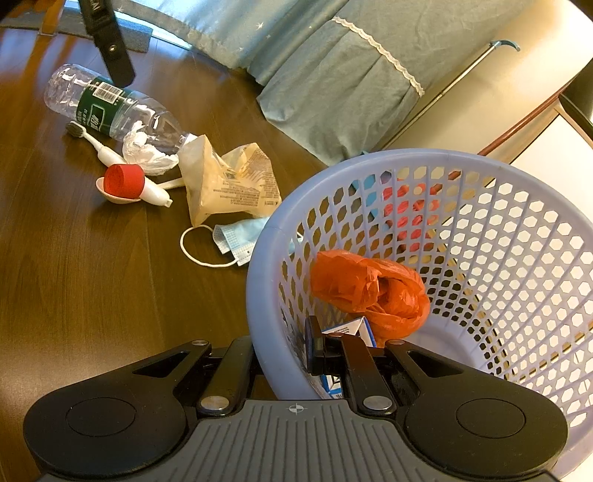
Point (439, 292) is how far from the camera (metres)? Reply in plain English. Point (439, 292) sits about 0.255 m away.
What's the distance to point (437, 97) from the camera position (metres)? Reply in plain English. Its depth is about 0.673 m.
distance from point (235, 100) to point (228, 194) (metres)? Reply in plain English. ~0.512 m
